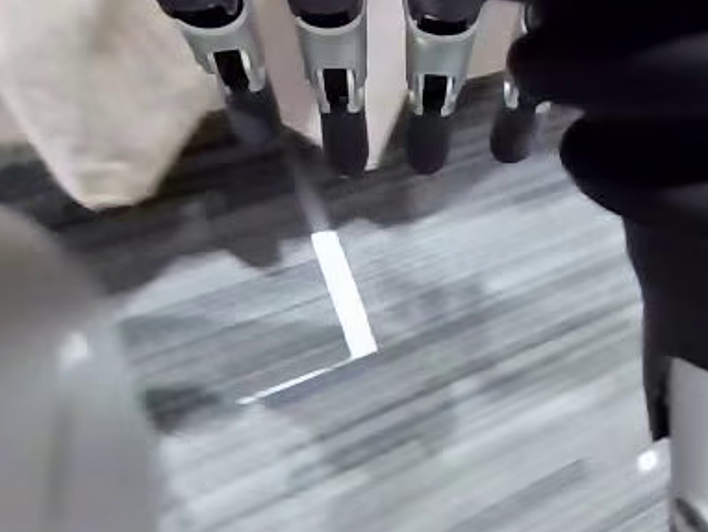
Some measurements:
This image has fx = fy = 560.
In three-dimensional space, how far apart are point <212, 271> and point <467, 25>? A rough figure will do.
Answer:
48cm.
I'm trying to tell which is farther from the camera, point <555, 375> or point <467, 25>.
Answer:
Point <555, 375>.
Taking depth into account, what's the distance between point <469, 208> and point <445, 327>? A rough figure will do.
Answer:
14cm.
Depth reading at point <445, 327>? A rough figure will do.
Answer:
60cm.
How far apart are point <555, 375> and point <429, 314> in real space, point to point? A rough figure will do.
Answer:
16cm.
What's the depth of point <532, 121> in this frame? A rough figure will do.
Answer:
15cm.
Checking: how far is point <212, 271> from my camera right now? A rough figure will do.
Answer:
58cm.
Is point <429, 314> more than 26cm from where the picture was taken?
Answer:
Yes.
